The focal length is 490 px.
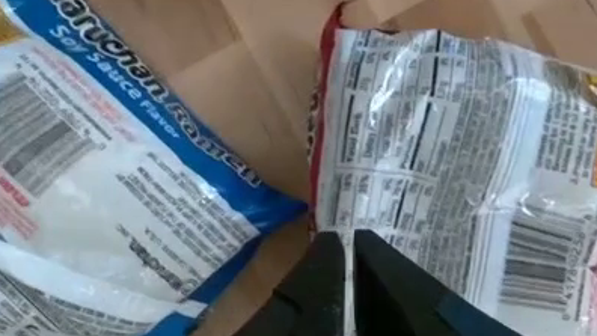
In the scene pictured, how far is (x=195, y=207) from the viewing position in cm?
13.9

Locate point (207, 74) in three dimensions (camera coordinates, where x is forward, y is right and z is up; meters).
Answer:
(0.168, -0.031, 0.032)

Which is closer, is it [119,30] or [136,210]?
[136,210]

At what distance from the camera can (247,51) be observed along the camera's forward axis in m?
0.168

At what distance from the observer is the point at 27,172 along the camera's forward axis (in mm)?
129

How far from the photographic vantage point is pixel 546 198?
0.425ft

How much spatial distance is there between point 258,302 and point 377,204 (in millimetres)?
64

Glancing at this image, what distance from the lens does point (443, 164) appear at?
0.420 ft

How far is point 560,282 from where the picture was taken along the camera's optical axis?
0.131m

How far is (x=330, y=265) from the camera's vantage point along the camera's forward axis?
8.5 cm

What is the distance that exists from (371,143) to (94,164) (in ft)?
0.246

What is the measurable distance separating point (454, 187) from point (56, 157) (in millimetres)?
106

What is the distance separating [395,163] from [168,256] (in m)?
0.067

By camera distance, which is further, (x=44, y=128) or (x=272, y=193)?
(x=272, y=193)

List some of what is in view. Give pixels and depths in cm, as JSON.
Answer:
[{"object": "blue-edged packet", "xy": [24, 183], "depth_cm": 12.9}, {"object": "red-edged packet", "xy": [475, 145], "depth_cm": 12.8}]

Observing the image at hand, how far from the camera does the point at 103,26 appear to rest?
0.525 feet

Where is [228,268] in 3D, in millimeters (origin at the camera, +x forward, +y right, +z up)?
(148, -21, -31)
